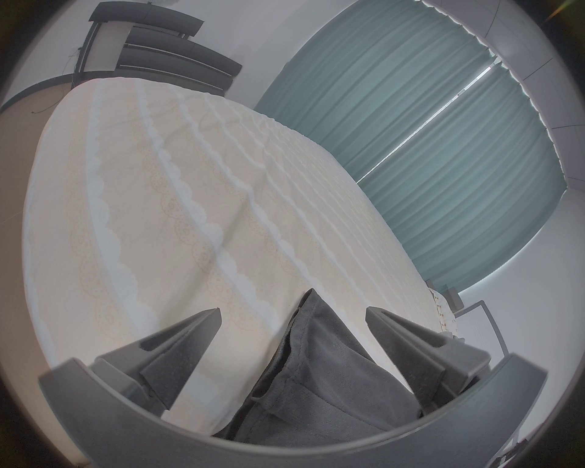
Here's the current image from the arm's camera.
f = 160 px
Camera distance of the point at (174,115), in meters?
It's roughly 0.170 meters from the lens.

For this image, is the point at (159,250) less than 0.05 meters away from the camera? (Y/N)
N.

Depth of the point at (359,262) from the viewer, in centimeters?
Approximately 31.5 centimeters.

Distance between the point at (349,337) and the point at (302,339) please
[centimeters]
Somewhere around 7.7 centimeters.

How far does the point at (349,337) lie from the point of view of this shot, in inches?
Estimated at 6.0 inches.

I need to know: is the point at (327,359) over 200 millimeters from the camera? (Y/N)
N.

